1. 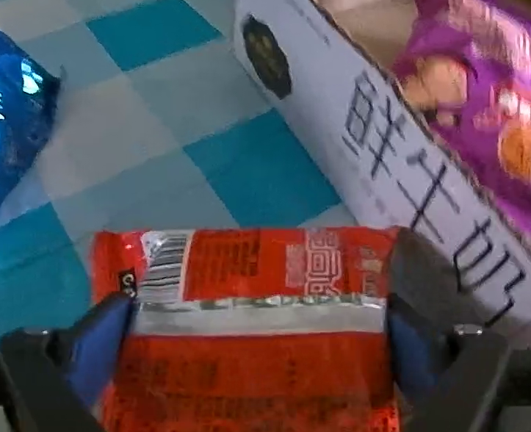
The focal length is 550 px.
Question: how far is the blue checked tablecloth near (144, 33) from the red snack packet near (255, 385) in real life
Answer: It comes to 20.2 centimetres.

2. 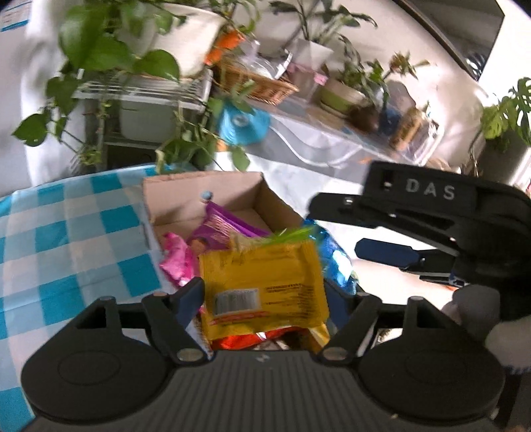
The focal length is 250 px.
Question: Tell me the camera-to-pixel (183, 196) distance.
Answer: 31.4 centimetres.

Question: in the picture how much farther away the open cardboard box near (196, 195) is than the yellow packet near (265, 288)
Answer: Close to 18.8 centimetres.

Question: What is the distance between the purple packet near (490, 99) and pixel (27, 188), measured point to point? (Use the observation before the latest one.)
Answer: Around 18.1 centimetres, point to point.

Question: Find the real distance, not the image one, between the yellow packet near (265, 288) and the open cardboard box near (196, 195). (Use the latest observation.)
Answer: About 22.3 centimetres.

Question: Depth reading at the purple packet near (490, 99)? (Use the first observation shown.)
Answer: About 19.2 centimetres.

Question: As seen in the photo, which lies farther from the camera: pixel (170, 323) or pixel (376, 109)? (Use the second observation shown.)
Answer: The more distant is pixel (376, 109).

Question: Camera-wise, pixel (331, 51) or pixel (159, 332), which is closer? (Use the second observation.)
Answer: That's pixel (159, 332).

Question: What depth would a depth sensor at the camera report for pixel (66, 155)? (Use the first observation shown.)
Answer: Roughly 21.0 centimetres from the viewpoint.

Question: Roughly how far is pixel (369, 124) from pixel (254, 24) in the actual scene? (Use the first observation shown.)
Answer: Looks like 7.7 centimetres.

